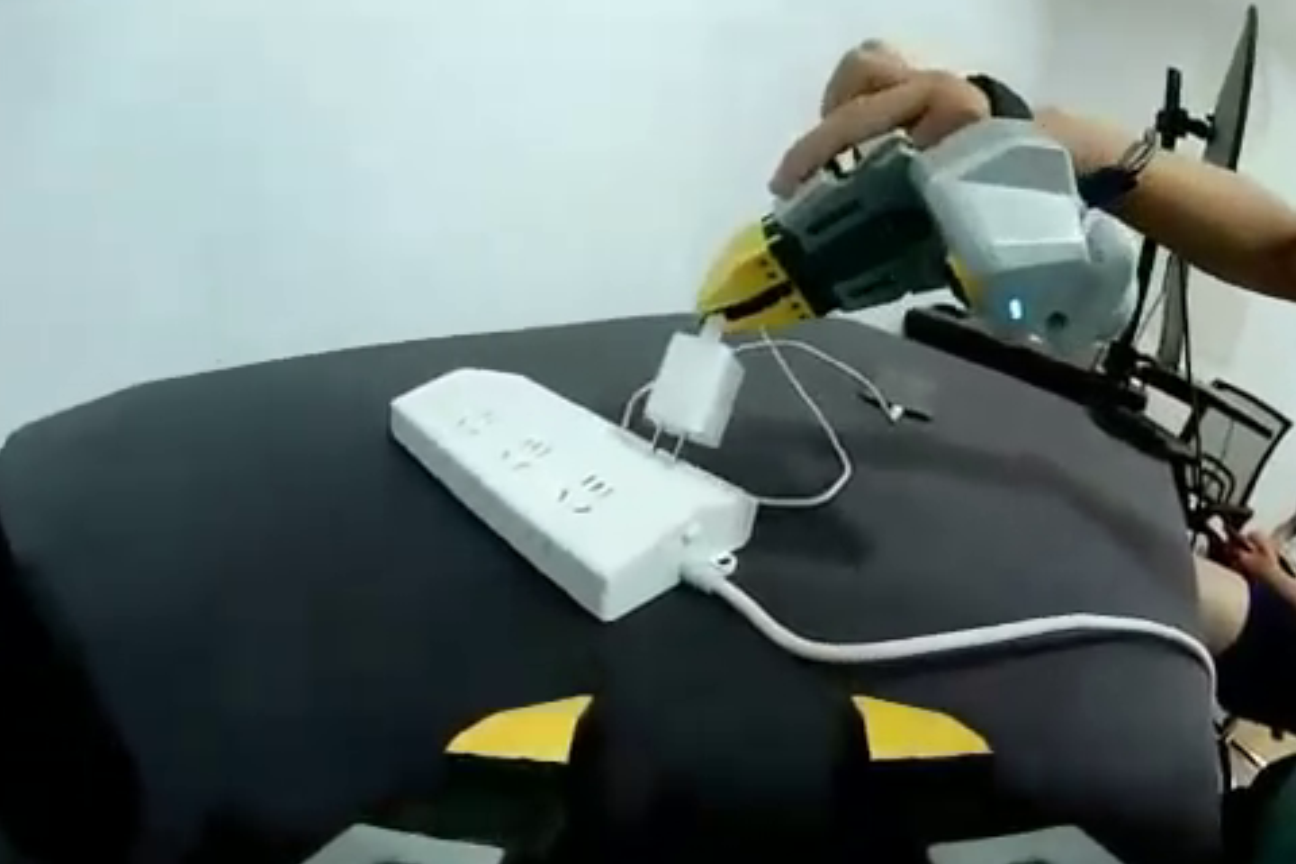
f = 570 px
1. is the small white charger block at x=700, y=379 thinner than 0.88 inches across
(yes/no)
no
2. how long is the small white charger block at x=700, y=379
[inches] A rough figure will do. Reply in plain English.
Roughly 2 inches at its longest.
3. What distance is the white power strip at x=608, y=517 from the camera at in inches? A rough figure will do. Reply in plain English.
The camera is 9 inches from the white power strip at x=608, y=517.
